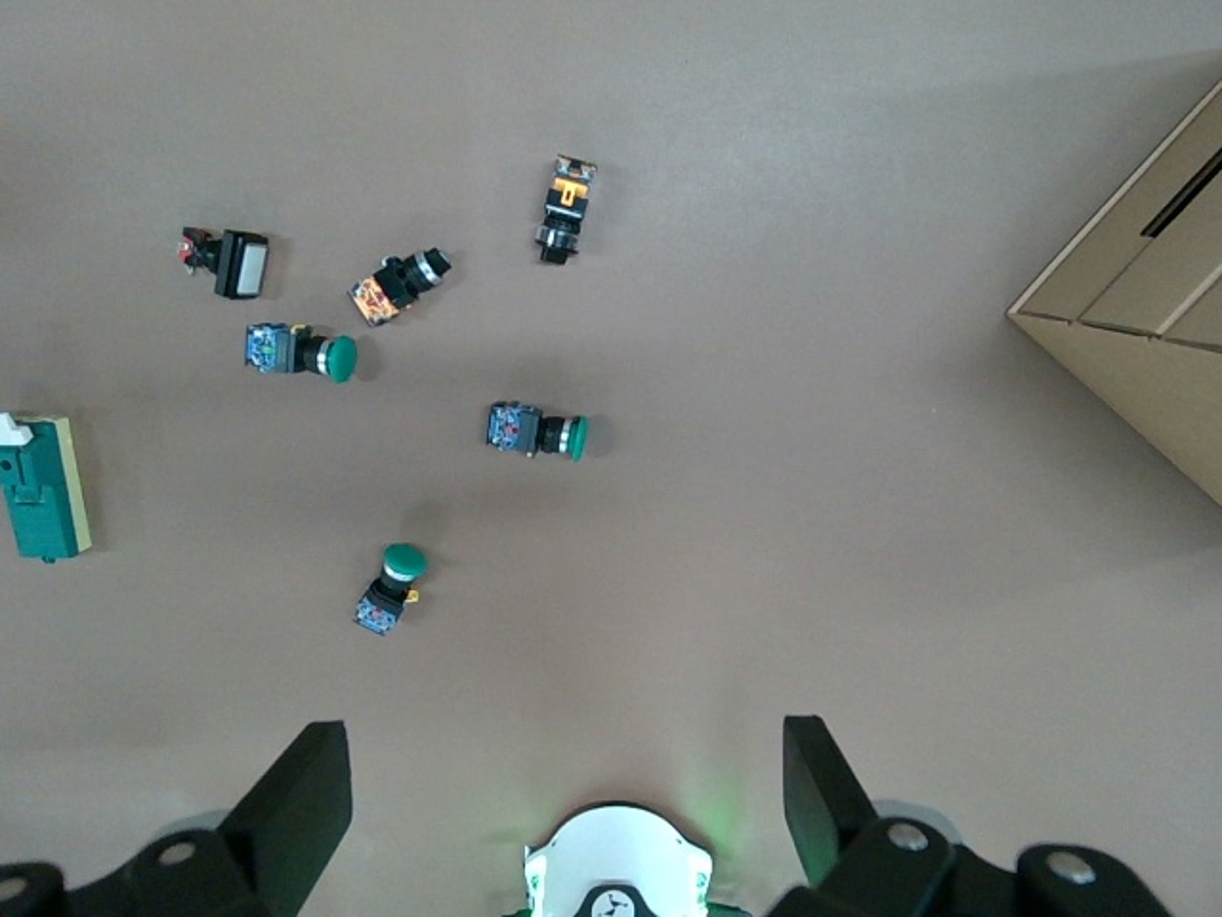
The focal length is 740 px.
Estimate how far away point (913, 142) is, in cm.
55.5
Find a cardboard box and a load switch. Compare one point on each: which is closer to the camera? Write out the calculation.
Cardboard box: at (1148, 268), depth ≈ 47.2 cm
Load switch: at (42, 490), depth ≈ 60.7 cm
Comparison: 47.2 < 60.7
Closer: cardboard box
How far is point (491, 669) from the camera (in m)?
0.693
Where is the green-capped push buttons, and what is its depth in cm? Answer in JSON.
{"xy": [535, 430], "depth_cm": 59.7}
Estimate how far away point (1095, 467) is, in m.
0.628
